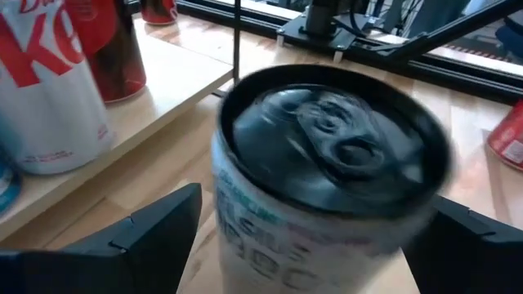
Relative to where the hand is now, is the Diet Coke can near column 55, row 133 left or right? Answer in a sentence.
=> With the gripper as reference, the Diet Coke can near column 55, row 133 sits to the left.
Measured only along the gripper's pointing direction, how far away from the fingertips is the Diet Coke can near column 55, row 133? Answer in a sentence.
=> The along-axis distance from the fingertips to the Diet Coke can near column 55, row 133 works out to 5.5 centimeters.
